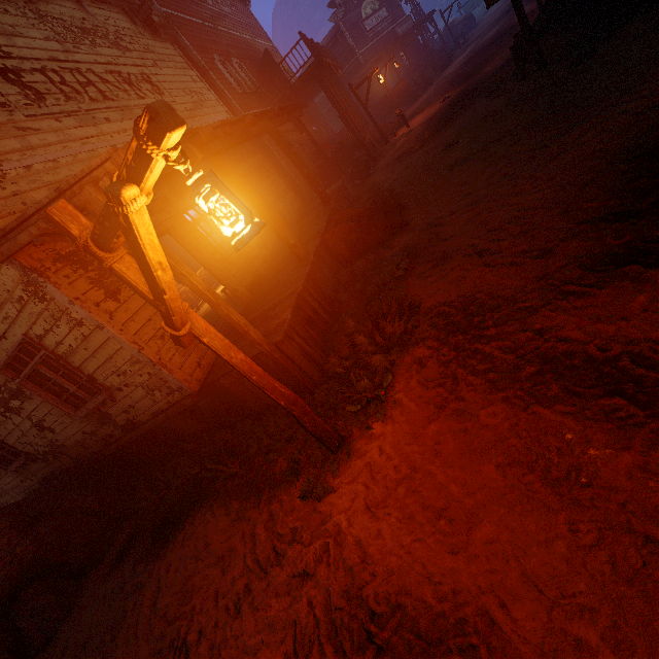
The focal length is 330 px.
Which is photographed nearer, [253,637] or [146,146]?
[146,146]

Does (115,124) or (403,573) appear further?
(115,124)

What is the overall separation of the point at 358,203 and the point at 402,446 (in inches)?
408

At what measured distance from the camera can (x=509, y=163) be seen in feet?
19.9

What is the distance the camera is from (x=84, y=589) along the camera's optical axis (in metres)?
5.46

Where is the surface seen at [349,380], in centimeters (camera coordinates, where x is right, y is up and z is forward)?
(26, -66, 426)

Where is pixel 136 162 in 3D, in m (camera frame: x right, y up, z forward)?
(-1.00, 0.87, 1.71)

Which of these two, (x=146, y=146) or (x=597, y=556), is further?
(x=597, y=556)

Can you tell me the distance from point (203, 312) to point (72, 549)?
7.23m

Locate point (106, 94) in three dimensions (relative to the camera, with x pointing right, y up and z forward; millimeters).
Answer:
(-4799, 5065, 7094)

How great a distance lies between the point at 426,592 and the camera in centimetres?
223

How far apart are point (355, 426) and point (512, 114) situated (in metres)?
8.38

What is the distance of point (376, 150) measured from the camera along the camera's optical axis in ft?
54.8

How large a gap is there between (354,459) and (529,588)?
182 centimetres

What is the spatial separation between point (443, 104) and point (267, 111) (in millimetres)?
10958

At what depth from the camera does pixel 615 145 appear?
428cm

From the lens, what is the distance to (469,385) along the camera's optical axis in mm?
3191

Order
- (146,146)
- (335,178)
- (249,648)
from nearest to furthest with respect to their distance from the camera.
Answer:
1. (146,146)
2. (249,648)
3. (335,178)

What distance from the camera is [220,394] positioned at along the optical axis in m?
5.36

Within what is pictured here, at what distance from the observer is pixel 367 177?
1461cm

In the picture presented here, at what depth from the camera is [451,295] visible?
439 cm

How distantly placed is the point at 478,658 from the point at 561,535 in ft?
2.73

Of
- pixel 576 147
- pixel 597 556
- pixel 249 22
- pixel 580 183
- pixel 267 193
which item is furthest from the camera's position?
pixel 249 22
